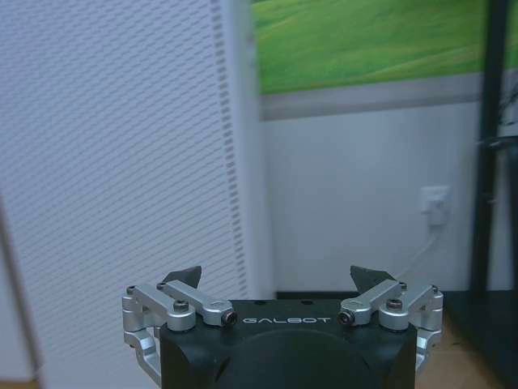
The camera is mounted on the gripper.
(1) Set the gripper width for the wall socket: how wide is it?
Solution: 9.2 centimeters
